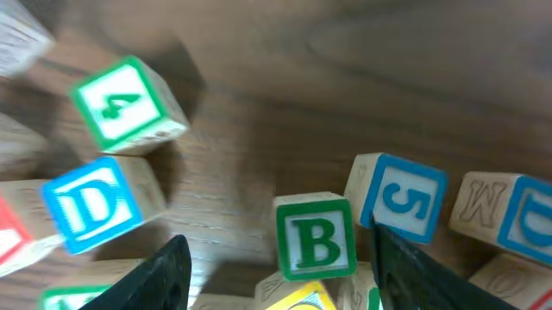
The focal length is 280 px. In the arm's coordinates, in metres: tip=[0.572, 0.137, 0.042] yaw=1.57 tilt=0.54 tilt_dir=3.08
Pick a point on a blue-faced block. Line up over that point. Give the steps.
Blue-faced block: pixel (503, 206)
Spot straight below the gripper: (271, 246)
Error right in the picture ~ 0.094 m
Error up in the picture ~ 0.016 m
Picture right, in the arm's axes = (cos(yaw), sin(yaw)) = (cos(1.57), sin(1.57)) = (0.001, 1.000)
Picture up, in the arm's axes = (-sin(yaw), cos(yaw)) = (-1.000, 0.001)
Move = error right * picture right + error up * picture up = 0.094 * (0.001, 1.000) + 0.016 * (-1.000, 0.001) = (-0.016, 0.094) m
Target = tip + move = (0.572, 0.137) + (-0.016, 0.094) = (0.556, 0.231) m
Distance to move = sqrt((-0.016)**2 + 0.094**2) = 0.095 m
Lined up before the move (within 0.02 m)? 0.095 >= 0.02, so no
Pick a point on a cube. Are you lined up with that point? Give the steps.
Cube: pixel (127, 104)
Spot straight below the gripper: (271, 246)
Error right in the picture ~ -0.058 m
Error up in the picture ~ 0.056 m
Picture right, in the arm's axes = (cos(yaw), sin(yaw)) = (cos(1.57), sin(1.57)) = (0.001, 1.000)
Picture up, in the arm's axes = (-sin(yaw), cos(yaw)) = (-1.000, 0.001)
Move = error right * picture right + error up * picture up = -0.058 * (0.001, 1.000) + 0.056 * (-1.000, 0.001) = (-0.056, -0.058) m
Target = tip + move = (0.572, 0.137) + (-0.056, -0.058) = (0.516, 0.079) m
Distance to move = sqrt((-0.056)**2 + (-0.058)**2) = 0.081 m
Lined up (within 0.02 m)? 0.081 >= 0.02, so no
